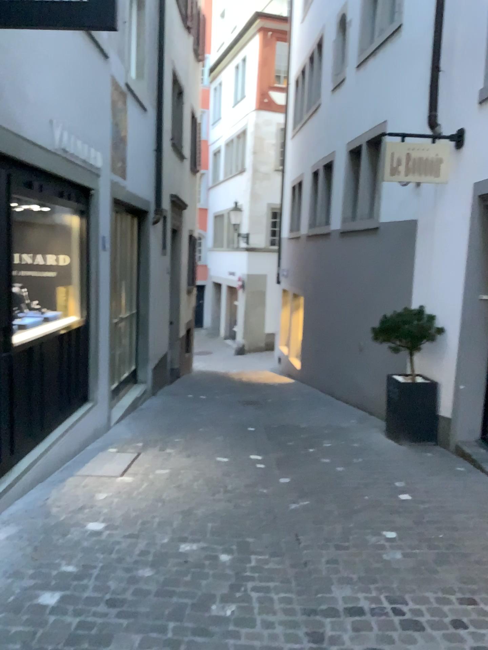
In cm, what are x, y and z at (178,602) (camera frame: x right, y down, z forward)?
(-30, 130, 249)

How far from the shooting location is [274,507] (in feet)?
12.5

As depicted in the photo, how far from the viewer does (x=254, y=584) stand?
8.89ft

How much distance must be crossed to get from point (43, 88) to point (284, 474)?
350cm

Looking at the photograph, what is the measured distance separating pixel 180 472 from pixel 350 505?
141 cm

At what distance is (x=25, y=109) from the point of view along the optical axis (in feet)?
11.7

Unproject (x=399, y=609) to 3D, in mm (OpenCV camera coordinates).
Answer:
(718, 1342, 2508)

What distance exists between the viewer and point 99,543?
9.95 ft

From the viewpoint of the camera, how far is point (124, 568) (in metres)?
2.76

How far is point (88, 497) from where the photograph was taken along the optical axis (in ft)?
12.2

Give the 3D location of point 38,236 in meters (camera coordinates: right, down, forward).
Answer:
(-1.51, -0.60, 4.01)

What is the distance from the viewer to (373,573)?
9.32 ft

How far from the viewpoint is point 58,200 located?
14.6 feet

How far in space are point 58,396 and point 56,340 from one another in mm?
508

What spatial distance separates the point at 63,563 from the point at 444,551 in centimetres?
210

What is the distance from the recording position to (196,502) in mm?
3795
